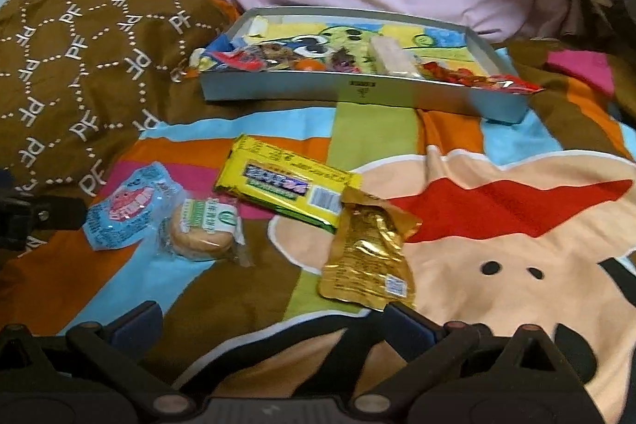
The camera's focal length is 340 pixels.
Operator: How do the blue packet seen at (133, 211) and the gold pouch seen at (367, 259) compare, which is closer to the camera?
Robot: Should be the gold pouch.
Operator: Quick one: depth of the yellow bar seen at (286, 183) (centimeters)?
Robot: Roughly 26.7cm from the viewpoint.
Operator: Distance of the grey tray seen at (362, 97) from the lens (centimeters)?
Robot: It's roughly 31.0cm from the lens.
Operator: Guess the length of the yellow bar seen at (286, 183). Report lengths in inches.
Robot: I'd put the yellow bar seen at (286, 183) at 3.9in.
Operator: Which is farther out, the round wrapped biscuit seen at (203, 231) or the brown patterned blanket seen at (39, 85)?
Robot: That would be the brown patterned blanket.
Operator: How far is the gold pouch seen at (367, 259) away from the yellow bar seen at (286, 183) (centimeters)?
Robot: Just about 9.1cm.
